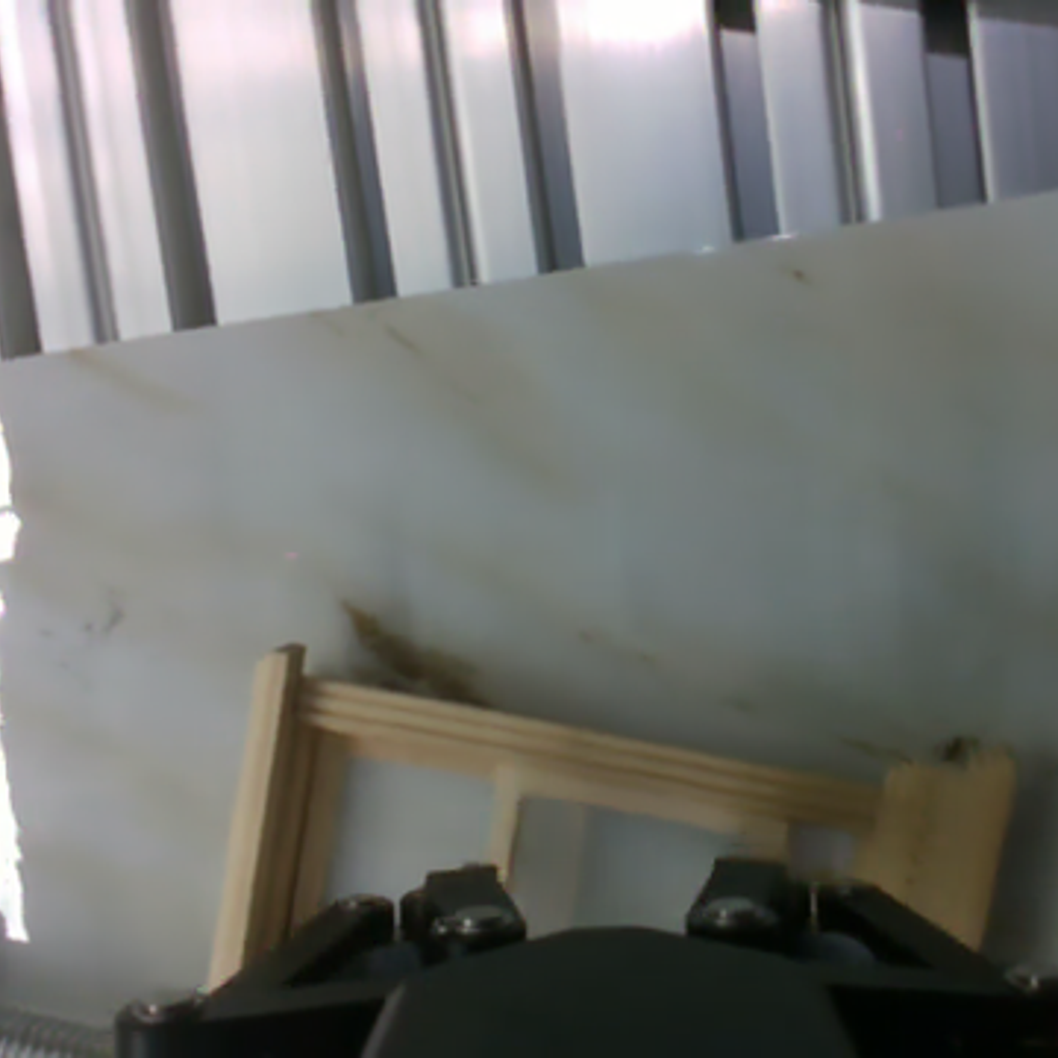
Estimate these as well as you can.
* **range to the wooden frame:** 25 cm
